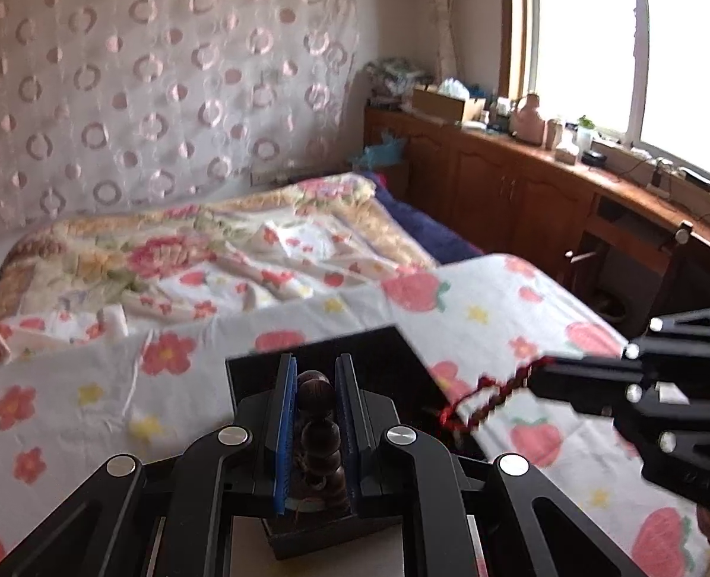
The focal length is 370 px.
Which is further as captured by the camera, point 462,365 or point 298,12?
point 298,12

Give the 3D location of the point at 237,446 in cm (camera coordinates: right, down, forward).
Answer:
(-2.6, 3.6, 7.4)

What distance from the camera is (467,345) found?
1.128 ft

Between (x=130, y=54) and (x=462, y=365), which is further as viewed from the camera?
(x=130, y=54)

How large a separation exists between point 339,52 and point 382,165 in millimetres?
761

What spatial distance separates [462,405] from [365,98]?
7.185 feet

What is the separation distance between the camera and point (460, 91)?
1.571 metres

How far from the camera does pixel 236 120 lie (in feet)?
5.785

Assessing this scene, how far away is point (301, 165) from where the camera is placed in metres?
2.065

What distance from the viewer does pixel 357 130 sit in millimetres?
2175

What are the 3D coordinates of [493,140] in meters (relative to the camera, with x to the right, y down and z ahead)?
(0.625, -0.640, 1.438)

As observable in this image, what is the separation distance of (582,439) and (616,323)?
1286 millimetres

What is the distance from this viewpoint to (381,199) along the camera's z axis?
4.324 feet

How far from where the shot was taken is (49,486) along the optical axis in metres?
0.168

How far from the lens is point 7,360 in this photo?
1.486ft

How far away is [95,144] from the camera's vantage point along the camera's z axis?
4.607 ft

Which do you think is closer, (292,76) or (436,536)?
(436,536)

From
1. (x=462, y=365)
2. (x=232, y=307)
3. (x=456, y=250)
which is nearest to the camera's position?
(x=462, y=365)

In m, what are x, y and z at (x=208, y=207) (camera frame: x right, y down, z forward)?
(-0.532, -0.295, 1.233)

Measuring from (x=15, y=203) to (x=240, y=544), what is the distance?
211.7cm

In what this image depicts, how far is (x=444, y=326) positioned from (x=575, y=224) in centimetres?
114.8

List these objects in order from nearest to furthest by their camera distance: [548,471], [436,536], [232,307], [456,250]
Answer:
[436,536] → [548,471] → [232,307] → [456,250]

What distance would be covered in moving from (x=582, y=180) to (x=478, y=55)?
1104 mm
